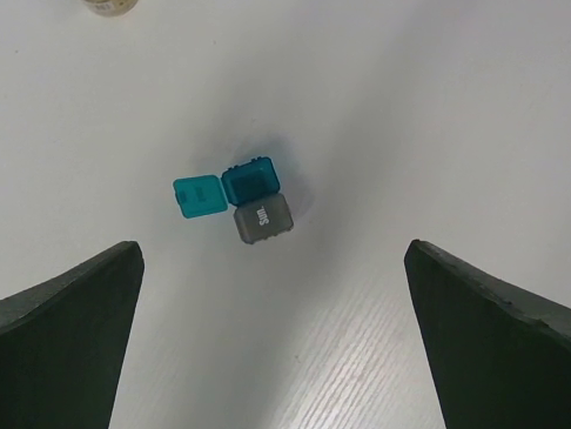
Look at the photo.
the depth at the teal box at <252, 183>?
337 mm
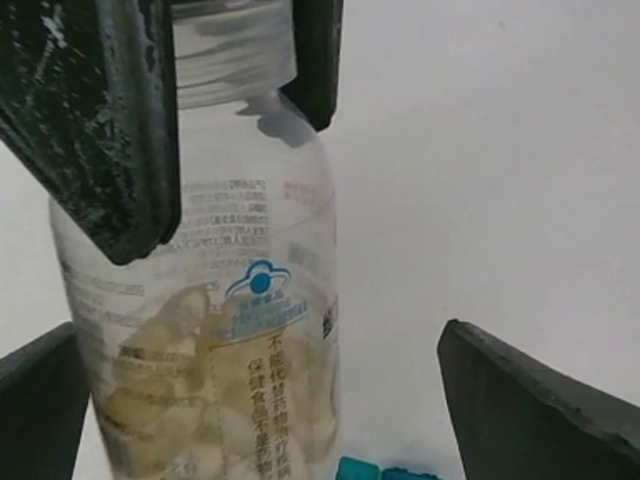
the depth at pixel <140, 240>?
91 mm
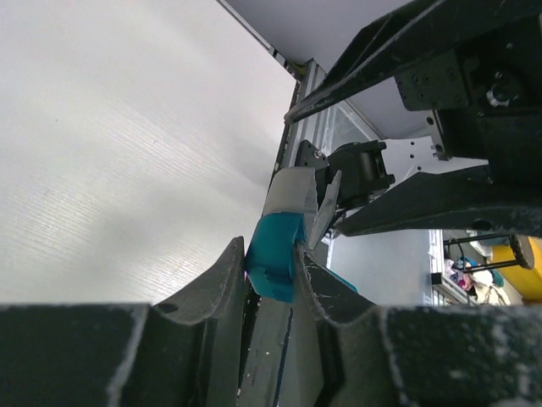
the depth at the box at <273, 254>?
133 mm
